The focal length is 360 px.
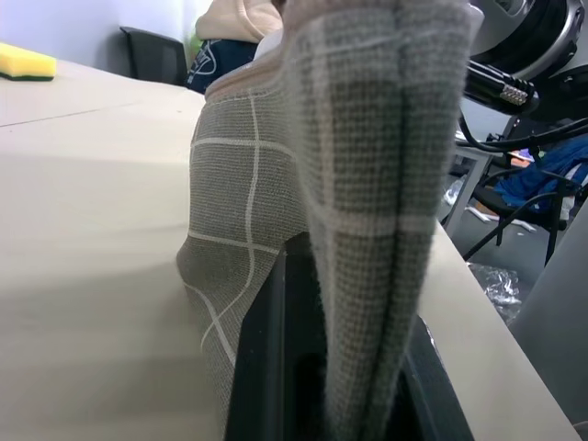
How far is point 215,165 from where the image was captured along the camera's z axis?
118mm

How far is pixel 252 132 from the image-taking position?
104mm

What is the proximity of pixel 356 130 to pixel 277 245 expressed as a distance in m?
0.06

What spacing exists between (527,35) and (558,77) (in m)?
0.04

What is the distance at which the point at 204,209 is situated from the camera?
0.13 meters

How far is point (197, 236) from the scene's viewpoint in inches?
5.37

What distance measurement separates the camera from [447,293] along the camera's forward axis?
0.25 m

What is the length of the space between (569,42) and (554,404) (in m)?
0.21

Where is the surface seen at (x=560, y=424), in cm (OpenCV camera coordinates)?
(12.3, 9.4, 16.4)

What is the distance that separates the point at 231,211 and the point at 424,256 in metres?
0.07

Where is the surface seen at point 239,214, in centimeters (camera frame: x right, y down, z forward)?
(-1.7, -0.2, 11.2)

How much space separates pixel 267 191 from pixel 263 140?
0.01 metres

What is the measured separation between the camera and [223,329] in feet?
0.38

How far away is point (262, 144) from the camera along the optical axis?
10.3 cm

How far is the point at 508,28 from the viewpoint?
214 millimetres

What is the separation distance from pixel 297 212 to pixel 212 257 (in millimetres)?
46

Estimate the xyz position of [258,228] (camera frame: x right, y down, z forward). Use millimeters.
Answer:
(-10, 2, 107)

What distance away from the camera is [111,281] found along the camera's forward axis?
167mm
